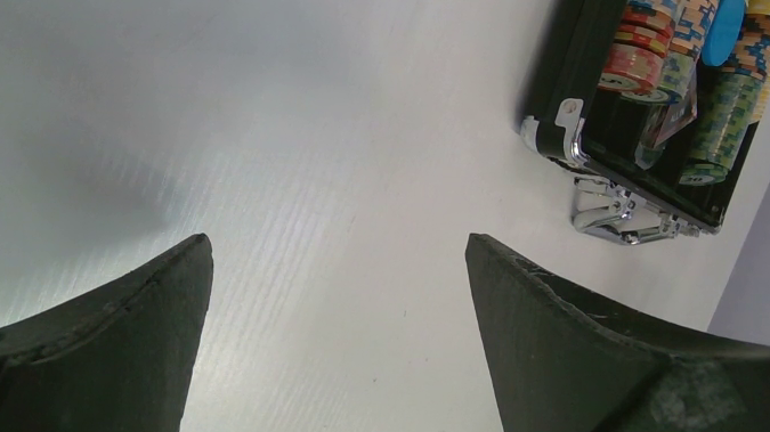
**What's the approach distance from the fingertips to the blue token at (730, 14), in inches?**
8.4 inches

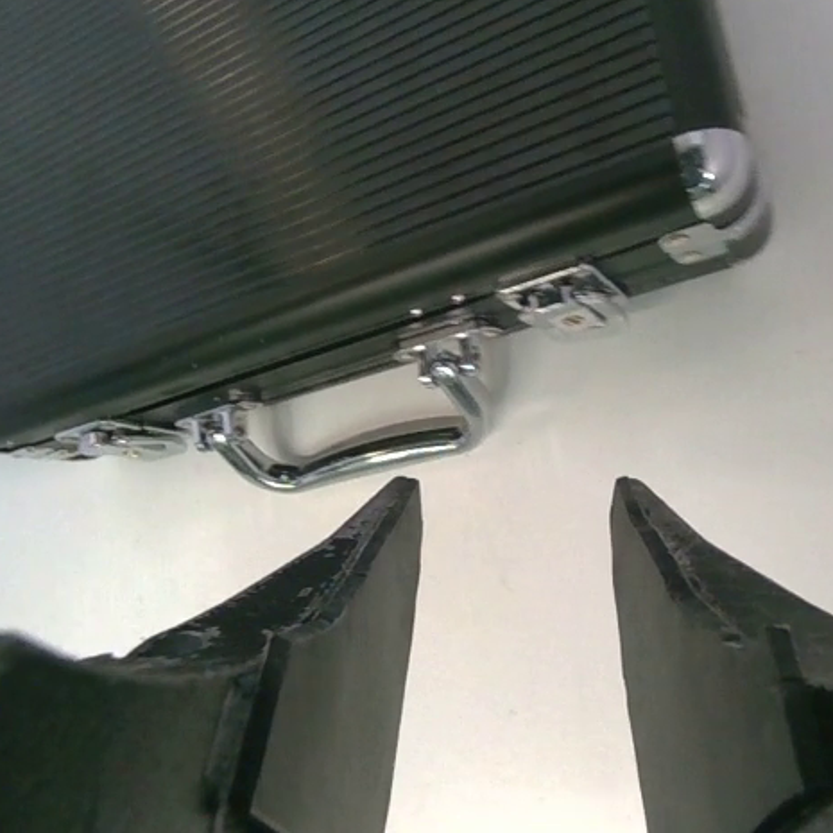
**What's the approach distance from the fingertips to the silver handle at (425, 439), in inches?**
3.0 inches

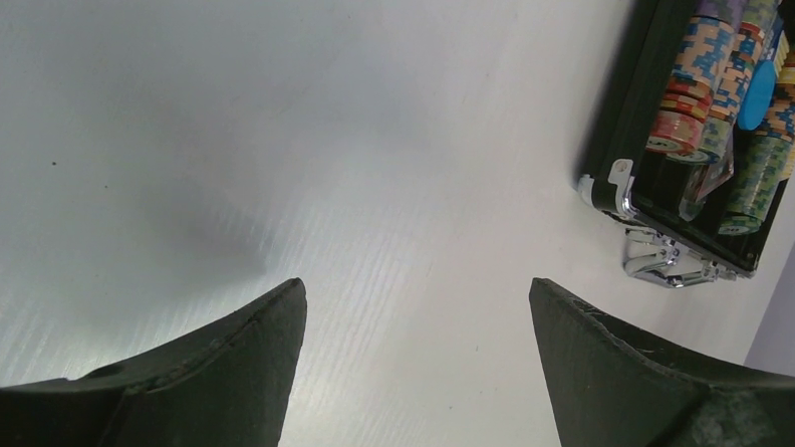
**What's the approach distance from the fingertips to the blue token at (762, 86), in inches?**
8.4 inches

